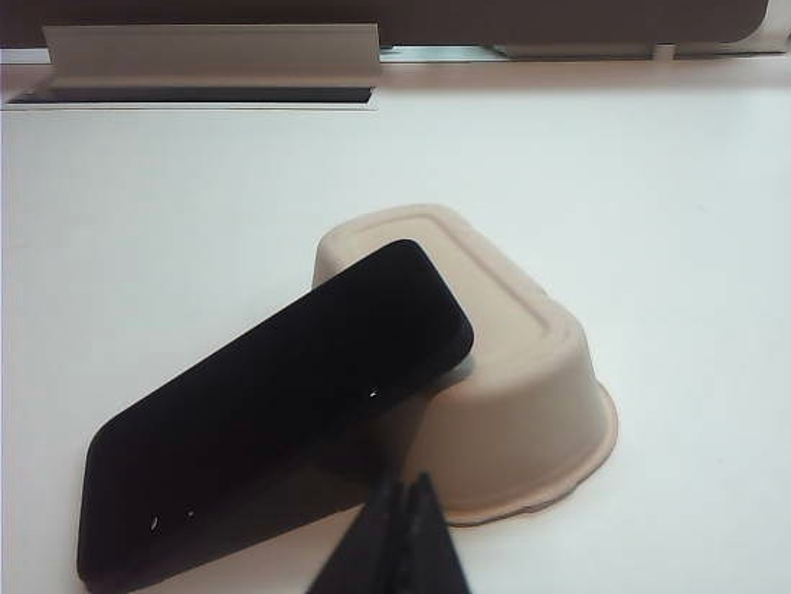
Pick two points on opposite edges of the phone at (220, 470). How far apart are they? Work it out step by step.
Real size ≈ 16.3 cm
Edges: (77, 561), (466, 316)
Size in the image = √((466 - 77)² + (561 - 316)²) = 460 px
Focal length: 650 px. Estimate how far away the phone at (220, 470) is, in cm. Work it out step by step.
Depth = focal length × real size / size in the image = 650 × 16.3 / 460 = 23.0 cm
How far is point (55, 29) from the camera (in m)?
0.721
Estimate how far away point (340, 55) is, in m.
0.718
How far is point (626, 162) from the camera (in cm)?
53.4
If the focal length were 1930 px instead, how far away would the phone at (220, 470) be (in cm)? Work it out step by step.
Depth = focal length × real size / size in the image = 1930 × 16.3 / 460 = 68.4 cm
